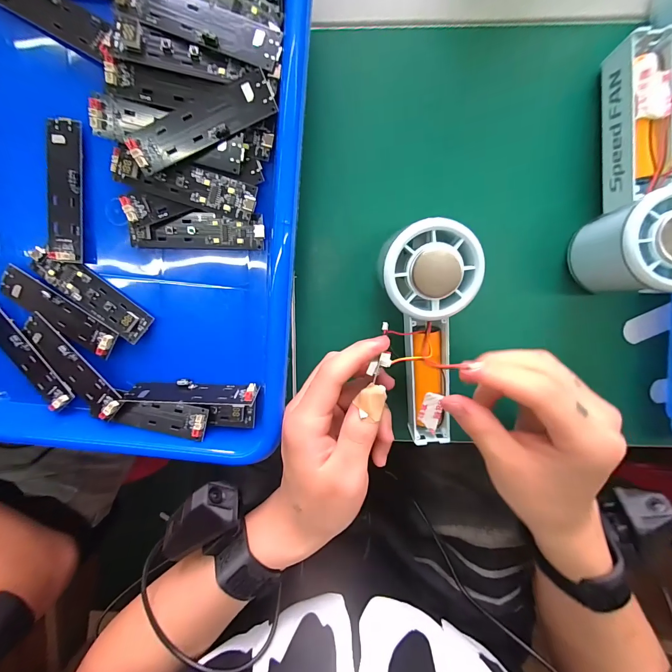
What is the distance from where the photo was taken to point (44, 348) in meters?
0.24

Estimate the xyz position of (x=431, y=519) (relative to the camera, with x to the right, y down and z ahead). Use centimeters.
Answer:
(9.4, 18.0, 32.7)

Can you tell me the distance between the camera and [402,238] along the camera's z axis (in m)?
0.19

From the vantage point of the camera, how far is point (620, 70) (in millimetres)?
204

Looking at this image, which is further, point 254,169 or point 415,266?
point 254,169

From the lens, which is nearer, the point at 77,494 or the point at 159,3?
the point at 159,3

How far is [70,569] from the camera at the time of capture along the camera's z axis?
354 mm

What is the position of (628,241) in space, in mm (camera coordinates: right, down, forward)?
(164, -53, 187)

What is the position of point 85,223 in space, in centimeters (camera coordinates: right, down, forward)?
(-17.4, -7.8, 23.2)

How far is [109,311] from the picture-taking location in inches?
9.27

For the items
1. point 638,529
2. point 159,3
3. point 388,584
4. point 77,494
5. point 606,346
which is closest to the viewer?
point 159,3

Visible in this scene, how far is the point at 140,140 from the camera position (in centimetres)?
20.1

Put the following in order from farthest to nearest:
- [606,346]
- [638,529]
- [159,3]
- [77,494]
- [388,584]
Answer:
[77,494] → [388,584] → [606,346] → [638,529] → [159,3]

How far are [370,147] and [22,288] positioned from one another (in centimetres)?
27.7

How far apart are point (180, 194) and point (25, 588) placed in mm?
396

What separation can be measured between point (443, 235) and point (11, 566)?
0.47m

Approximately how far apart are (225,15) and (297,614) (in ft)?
1.36

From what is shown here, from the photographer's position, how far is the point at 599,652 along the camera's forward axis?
24.8 centimetres

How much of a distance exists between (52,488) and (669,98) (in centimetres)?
71.1

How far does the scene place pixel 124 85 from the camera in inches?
7.80

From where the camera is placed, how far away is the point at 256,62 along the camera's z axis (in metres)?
0.19

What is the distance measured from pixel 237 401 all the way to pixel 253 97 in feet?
0.63

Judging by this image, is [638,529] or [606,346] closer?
[638,529]
